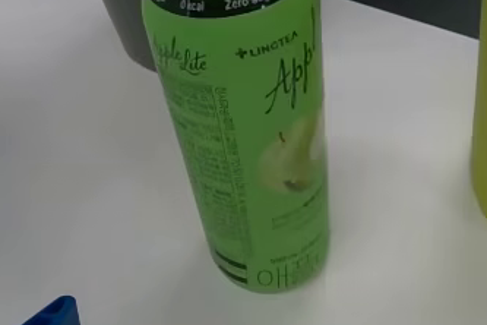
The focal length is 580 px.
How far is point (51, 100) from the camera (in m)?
0.41
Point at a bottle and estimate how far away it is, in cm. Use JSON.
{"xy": [233, 27], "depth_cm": 17.8}
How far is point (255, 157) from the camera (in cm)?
21.6
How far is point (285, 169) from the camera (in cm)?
22.5
